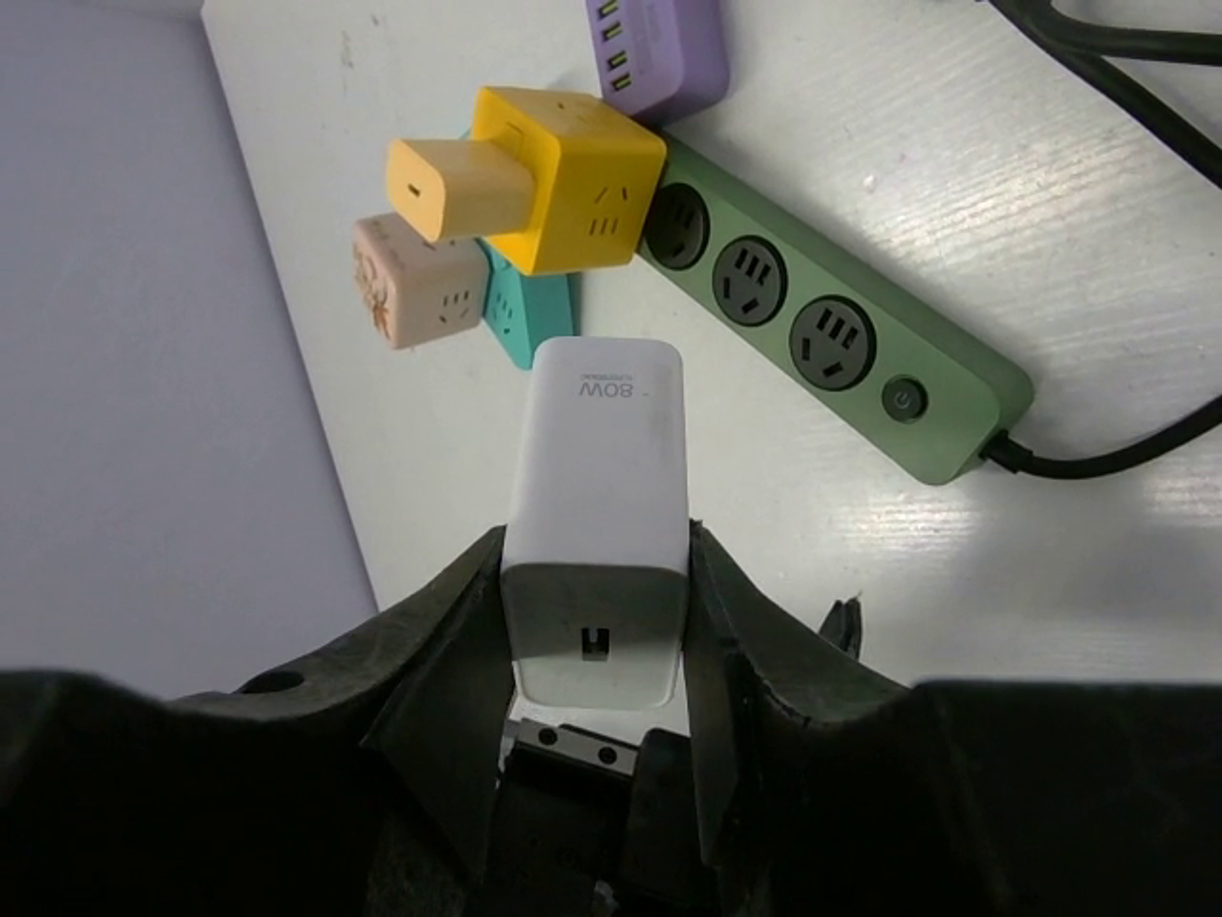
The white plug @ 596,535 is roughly 0.030 meters across.
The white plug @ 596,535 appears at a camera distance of 0.123 meters.
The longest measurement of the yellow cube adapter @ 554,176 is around 0.098 meters.
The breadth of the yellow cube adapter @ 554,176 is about 0.069 meters.
